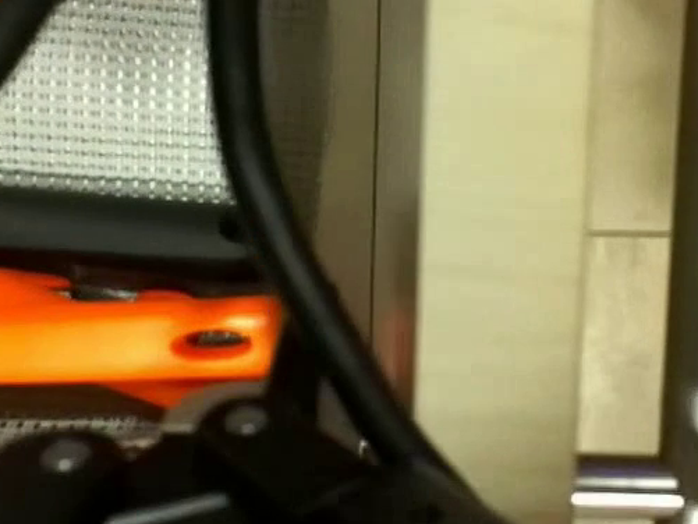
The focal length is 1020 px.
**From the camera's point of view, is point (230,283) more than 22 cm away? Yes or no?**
yes

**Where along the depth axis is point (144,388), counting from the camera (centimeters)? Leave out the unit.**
31.5

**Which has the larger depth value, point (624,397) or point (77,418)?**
point (624,397)

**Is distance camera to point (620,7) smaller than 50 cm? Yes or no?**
no

